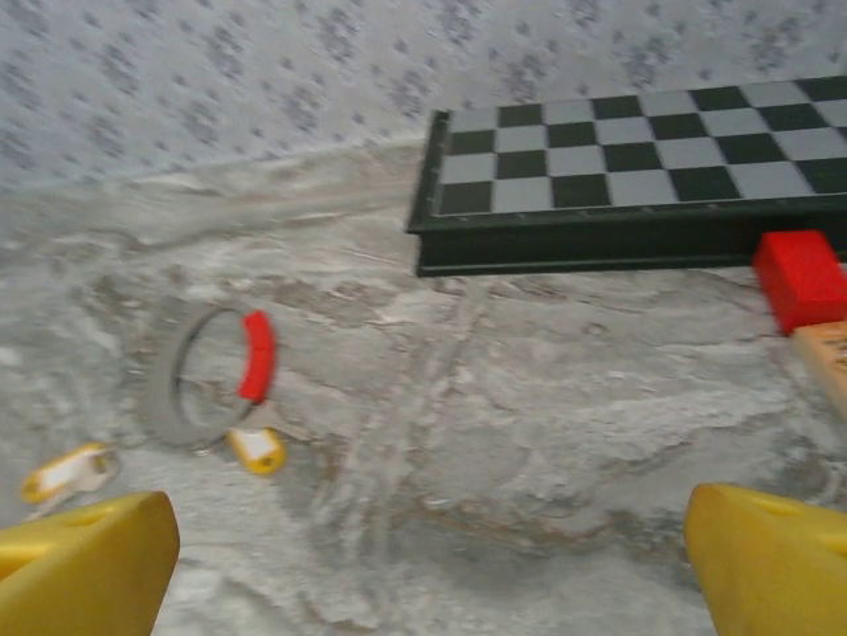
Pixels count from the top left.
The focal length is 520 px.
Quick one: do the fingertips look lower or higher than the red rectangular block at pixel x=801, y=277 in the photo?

Lower

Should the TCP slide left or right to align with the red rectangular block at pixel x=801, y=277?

Right

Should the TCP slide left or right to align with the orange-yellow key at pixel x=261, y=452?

Left

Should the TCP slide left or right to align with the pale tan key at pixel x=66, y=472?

Left

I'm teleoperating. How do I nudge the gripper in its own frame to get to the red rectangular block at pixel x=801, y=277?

Right: 213 millimeters, down: 31 millimeters, forward: 202 millimeters

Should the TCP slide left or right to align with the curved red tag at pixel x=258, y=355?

Left

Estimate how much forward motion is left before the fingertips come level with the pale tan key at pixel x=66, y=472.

171 millimeters

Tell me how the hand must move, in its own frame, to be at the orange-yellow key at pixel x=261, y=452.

Left: 94 millimeters, down: 123 millimeters, forward: 165 millimeters

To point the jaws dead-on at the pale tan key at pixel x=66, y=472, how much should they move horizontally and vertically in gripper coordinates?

Left: 216 millimeters, down: 143 millimeters

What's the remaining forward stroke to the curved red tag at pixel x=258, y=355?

229 millimeters

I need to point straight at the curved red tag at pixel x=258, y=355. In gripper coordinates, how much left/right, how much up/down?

Left: 110 millimeters, down: 96 millimeters

